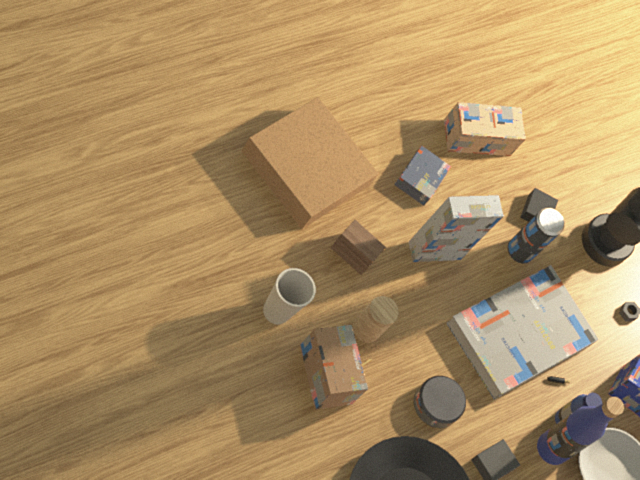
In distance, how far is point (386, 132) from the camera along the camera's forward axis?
302.8 cm

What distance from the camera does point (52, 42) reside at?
2883mm

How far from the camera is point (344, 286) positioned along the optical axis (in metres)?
2.870

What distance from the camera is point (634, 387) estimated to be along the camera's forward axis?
9.485ft

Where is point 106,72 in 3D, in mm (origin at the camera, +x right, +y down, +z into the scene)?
(-371, -291, 2893)

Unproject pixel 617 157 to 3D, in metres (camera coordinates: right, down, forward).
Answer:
(0.566, -0.157, 3.173)

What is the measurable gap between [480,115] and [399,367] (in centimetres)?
50.4

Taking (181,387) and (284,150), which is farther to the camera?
(284,150)

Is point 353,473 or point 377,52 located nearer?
point 353,473

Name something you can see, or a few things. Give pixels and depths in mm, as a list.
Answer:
- block (537, 204): 3034 mm
- nut (632, 308): 3034 mm

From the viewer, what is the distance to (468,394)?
286.1 cm

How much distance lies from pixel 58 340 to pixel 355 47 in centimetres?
82.2

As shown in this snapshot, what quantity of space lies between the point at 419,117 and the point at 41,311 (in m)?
0.815

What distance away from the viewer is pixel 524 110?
3148mm

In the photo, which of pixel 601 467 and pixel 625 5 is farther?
pixel 625 5

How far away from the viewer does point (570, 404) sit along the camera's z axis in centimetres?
284.7

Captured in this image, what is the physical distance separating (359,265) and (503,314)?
269 millimetres

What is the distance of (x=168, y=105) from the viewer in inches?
114.39
